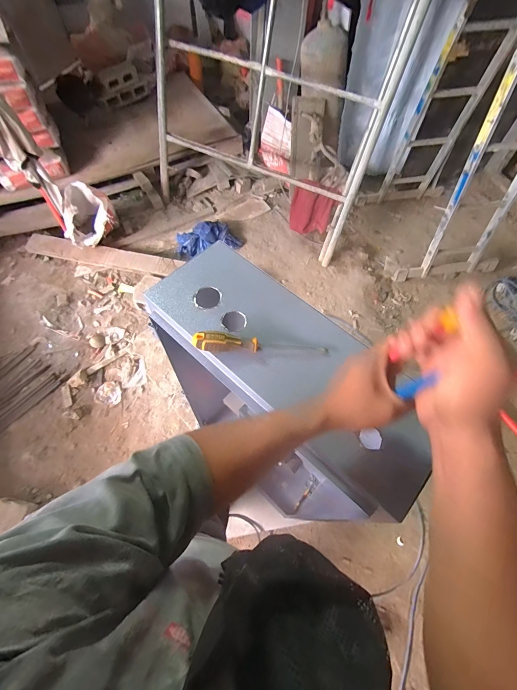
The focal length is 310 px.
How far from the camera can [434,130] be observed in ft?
6.690

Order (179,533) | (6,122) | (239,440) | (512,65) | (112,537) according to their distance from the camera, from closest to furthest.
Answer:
(112,537) < (179,533) < (239,440) < (512,65) < (6,122)

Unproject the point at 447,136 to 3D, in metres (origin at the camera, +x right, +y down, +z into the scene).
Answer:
(1.245, -1.372, 2.037)

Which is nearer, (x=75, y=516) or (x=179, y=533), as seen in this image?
(x=75, y=516)

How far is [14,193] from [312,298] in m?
2.000

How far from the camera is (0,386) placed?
1.556 m

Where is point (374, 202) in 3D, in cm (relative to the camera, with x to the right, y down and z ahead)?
(89.8, -110.8, 240.4)

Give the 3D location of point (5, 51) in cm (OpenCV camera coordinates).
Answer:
(-147.3, -170.8, 180.6)

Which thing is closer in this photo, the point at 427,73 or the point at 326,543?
the point at 326,543

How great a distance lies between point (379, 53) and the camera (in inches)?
77.10

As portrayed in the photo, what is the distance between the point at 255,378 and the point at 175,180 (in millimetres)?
2268

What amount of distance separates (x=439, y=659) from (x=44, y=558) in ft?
1.045

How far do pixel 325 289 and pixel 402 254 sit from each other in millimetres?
687

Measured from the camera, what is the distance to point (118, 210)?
2.244 metres

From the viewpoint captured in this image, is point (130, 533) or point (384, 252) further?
point (384, 252)

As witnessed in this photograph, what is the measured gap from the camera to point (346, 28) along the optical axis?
1.896m

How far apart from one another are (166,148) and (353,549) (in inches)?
98.94

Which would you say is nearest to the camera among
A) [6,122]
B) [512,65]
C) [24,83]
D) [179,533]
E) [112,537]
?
[112,537]

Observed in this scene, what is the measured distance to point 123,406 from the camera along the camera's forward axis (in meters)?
1.555

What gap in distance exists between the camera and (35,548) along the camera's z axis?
209 millimetres

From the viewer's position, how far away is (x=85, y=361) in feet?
5.442

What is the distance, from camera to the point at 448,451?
0.277m

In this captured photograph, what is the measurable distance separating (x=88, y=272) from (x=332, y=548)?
2.015 m
